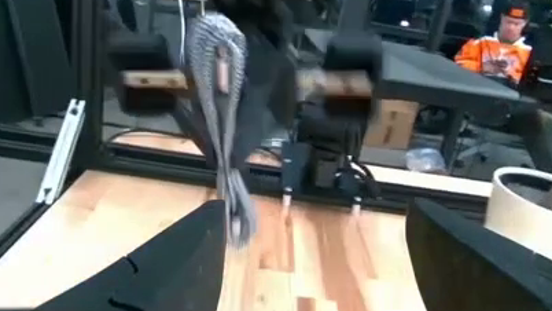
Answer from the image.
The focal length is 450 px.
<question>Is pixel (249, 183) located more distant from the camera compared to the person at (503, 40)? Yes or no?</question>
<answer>No.</answer>
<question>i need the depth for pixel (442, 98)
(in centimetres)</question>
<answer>102.2 centimetres.</answer>
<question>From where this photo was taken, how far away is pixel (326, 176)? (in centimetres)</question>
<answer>67.4 centimetres.</answer>
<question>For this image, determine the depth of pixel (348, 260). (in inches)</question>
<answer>21.7 inches.</answer>
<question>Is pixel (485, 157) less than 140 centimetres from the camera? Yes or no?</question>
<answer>No.</answer>
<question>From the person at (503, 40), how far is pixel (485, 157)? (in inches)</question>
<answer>31.2 inches.</answer>
